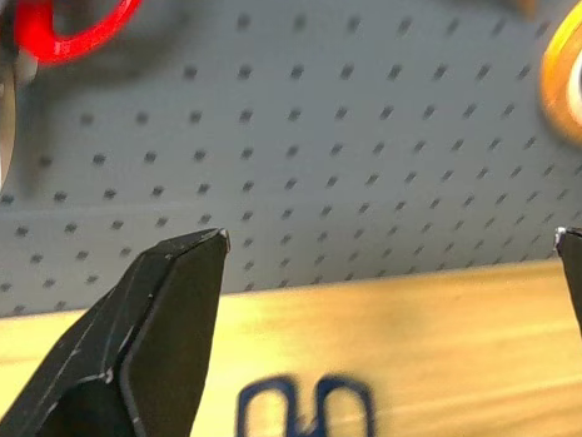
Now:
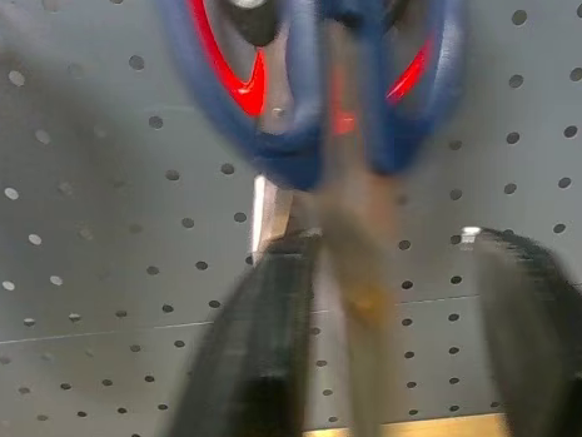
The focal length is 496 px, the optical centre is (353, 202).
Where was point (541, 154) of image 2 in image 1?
[270, 87]
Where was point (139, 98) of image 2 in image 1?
out of view
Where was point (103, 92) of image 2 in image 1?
out of view
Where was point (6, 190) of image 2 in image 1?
out of view
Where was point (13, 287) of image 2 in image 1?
out of view
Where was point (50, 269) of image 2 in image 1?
out of view
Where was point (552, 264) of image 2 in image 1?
on the gripper
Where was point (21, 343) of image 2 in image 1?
out of view
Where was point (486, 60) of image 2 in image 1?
out of view
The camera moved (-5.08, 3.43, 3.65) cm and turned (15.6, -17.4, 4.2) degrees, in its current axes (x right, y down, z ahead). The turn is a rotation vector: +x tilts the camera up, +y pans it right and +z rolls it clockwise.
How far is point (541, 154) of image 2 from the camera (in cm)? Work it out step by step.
In image 1: (270, 87)
Lens distortion: small
Corrected for the turn = (270, 87) rotated by (-15.6, 17.4, -4.2) degrees = (420, 226)
Disparity in x = 420 − 541 = -121 px
Pixels from centre = 420 − 353 = 67 px
Depth = (focal length × move right − pixels from centre × move ahead) / disparity = (496 × (-5.08) − 67 × 3.65) / (-121) = (-2519.68 − 244.55) / (-121) = -2764.23 / (-121) = 22.8 cm
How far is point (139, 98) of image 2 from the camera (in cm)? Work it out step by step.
In image 1: out of view, so can't triangulate
Estimated depth ≈ 20.5 cm
